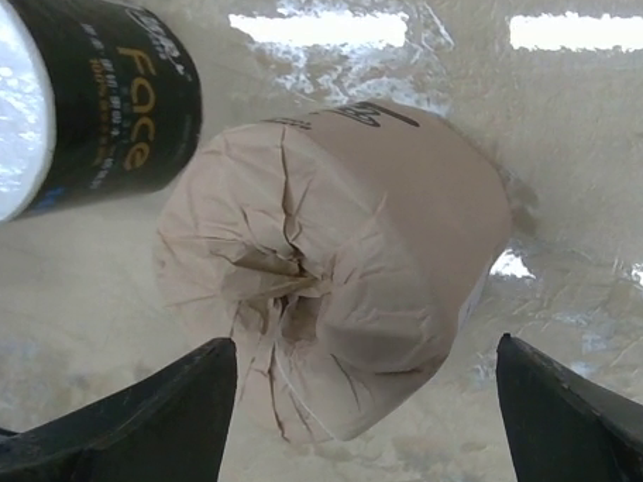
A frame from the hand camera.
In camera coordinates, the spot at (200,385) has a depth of 12.1 cm.
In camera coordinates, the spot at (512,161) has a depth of 24.9 cm.
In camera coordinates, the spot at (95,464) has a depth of 7.5 cm.
